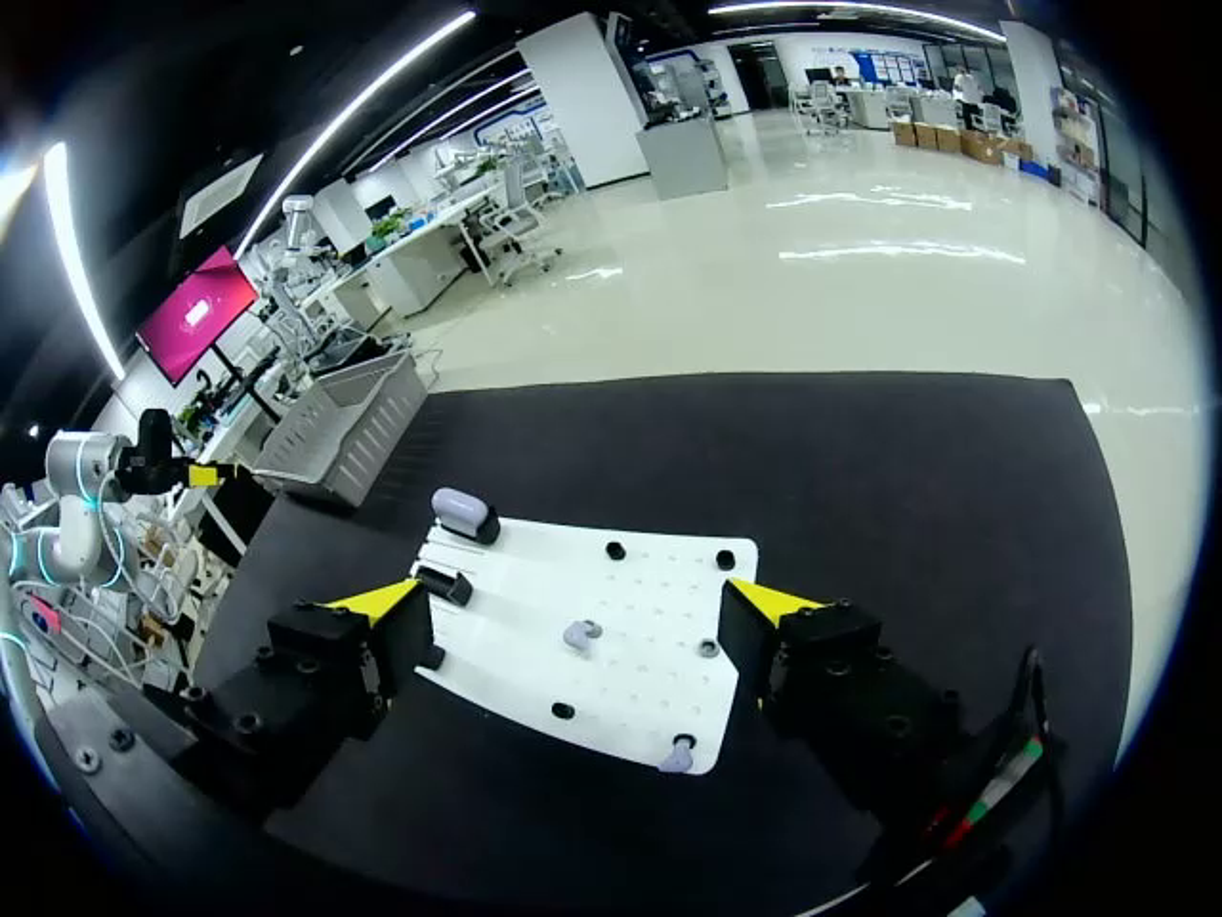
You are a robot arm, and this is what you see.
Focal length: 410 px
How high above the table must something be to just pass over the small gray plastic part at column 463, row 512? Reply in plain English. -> The top of the small gray plastic part at column 463, row 512 is 5.9 cm above the table.
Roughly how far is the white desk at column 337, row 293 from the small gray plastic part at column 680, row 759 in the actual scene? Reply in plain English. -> The white desk at column 337, row 293 and the small gray plastic part at column 680, row 759 sit about 471.0 cm from each other.
